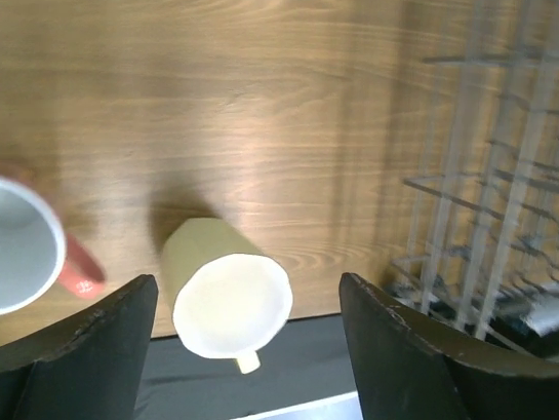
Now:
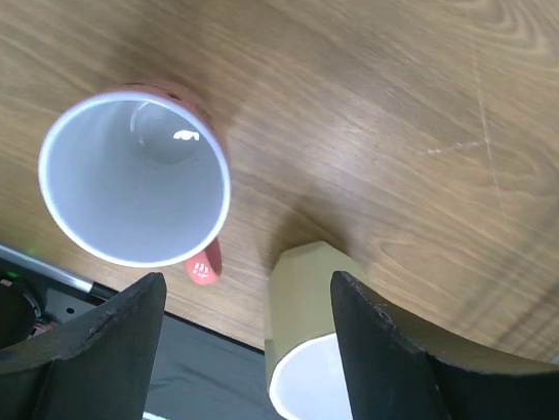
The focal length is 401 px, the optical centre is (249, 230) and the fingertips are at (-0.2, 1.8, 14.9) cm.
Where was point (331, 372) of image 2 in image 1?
[236, 294]
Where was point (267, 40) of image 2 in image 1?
[45, 96]
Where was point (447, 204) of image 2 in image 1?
[263, 139]
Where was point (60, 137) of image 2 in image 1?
out of view
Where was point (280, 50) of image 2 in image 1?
[60, 97]
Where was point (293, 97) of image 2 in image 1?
[93, 125]
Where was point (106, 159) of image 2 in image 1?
out of view
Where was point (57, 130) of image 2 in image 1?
out of view
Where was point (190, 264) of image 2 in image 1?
[71, 286]
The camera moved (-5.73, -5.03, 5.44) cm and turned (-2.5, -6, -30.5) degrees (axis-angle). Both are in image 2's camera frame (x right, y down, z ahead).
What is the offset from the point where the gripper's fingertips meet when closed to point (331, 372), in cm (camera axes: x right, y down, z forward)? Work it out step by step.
Same point in image 1: (236, 294)
Lens distortion: small
With the camera's turn undone = (236, 294) rotated by (2.5, 6, 30.5) degrees = (250, 272)
Parallax in y = 272 - 372 = -100 px
Pixels from centre = 272 - 230 = 42 px
Depth = (focal length * move down - pixels from centre * move ahead) / parallax = (401 * (-5.03) - 42 * 5.44) / (-100) = (-2017.03 - 228.48) / (-100) = -2245.51 / (-100) = 22.5 cm
Right of the camera = (x - centre x) * depth / focal length = (331 - 249) * 22.5 / 401 = 4.6 cm
Down from the camera = (y - centre y) * depth / focal length = (372 - 230) * 22.5 / 401 = 8.0 cm
Offset = (right, down, depth) - fingertips = (4.6, 8.0, 22.5) - (-0.2, 1.8, 14.9) = (4.8, 6.2, 7.6) cm
Between the fingers? no
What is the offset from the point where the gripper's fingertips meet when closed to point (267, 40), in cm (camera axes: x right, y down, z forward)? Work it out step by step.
Same point in image 1: (45, 96)
Lens distortion: small
With the camera's turn undone = (45, 96) rotated by (2.5, 6, 30.5) degrees = (187, 9)
Parallax in x = 187 - 267 = -80 px
Pixels from centre = 187 - 249 = -62 px
Depth = (focal length * move right - pixels from centre * move ahead) / parallax = (401 * (-5.73) - (-62) * 5.44) / (-80) = (-2297.73 - (-337.28)) / (-80) = -1960.45 / (-80) = 24.5 cm
Right of the camera = (x - centre x) * depth / focal length = (267 - 249) * 24.5 / 401 = 1.1 cm
Down from the camera = (y - centre y) * depth / focal length = (40 - 230) * 24.5 / 401 = -11.6 cm
Offset = (right, down, depth) - fingertips = (1.1, -11.6, 24.5) - (-0.2, 1.8, 14.9) = (1.3, -13.4, 9.6) cm
Between the fingers? no
